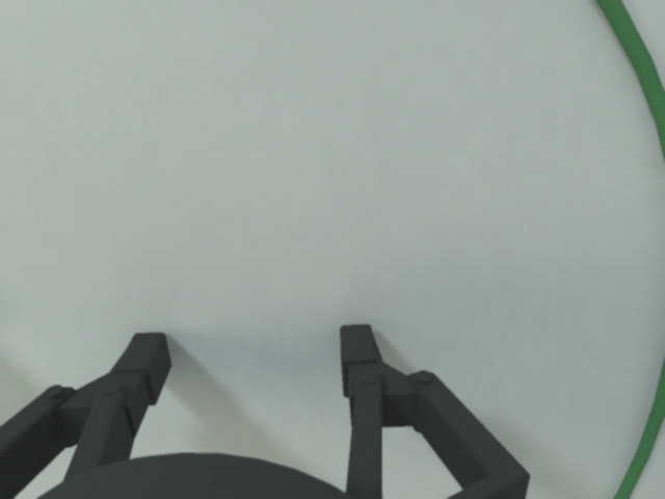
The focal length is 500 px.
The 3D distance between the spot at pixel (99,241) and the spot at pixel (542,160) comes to 0.13 meters.
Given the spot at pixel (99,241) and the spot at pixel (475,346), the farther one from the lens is the spot at pixel (475,346).
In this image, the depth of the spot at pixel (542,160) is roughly 0.14 meters.
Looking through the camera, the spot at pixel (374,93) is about 0.13 meters away.
